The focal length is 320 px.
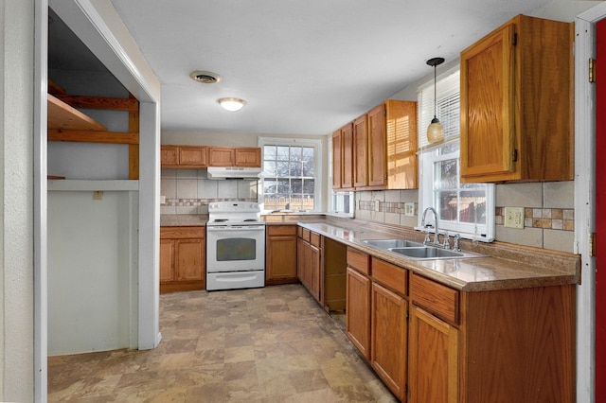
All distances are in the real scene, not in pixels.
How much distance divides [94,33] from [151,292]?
1956 millimetres

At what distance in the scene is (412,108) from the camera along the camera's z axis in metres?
2.84

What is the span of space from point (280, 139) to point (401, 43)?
320 cm

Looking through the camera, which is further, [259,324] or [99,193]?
[259,324]

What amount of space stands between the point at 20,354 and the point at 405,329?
170 centimetres

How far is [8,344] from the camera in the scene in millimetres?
894

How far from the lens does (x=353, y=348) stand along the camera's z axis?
2635mm

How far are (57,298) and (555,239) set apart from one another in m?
3.46

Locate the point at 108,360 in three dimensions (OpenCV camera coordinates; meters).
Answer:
(-1.51, 1.24, 2.46)

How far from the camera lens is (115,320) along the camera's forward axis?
8.68ft

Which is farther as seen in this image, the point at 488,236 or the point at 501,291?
the point at 488,236

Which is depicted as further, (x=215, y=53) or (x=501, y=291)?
(x=215, y=53)

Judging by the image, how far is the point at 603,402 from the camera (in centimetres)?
143

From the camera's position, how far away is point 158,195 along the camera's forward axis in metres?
2.79

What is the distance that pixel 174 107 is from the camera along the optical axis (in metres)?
3.72

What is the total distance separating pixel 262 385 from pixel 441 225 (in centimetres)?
179

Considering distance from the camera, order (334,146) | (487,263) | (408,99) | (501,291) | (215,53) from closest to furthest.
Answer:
(501,291) < (487,263) < (215,53) < (408,99) < (334,146)

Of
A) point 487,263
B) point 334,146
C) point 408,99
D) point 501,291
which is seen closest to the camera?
point 501,291

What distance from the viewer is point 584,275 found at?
4.85 ft

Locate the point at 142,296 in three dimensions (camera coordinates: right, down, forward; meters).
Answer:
(-1.34, 0.79, 2.64)

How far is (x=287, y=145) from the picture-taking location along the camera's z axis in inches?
206

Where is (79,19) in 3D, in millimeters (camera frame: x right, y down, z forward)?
(-1016, -827, 1435)

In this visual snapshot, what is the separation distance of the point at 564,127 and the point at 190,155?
424 cm
